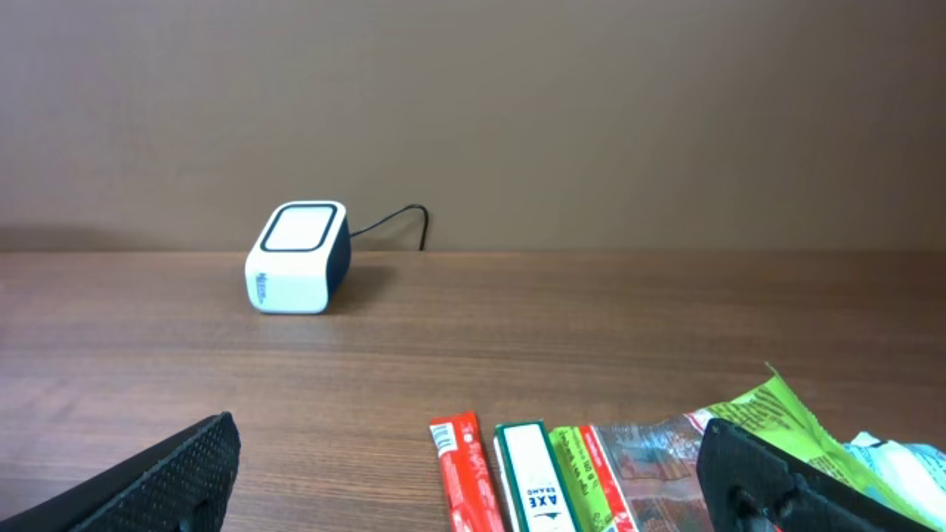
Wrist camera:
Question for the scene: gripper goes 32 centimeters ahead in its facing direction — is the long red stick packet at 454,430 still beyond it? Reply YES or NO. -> NO
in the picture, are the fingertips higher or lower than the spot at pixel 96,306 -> Lower
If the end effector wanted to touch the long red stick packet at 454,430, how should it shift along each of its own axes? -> Left: 1.1 centimeters, then down: 17.7 centimeters, then forward: 18.8 centimeters
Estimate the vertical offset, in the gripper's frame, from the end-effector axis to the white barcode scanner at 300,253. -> Down: 12.4 centimeters
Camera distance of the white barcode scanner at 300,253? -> 49.7 centimeters
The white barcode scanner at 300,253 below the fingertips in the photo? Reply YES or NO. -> NO
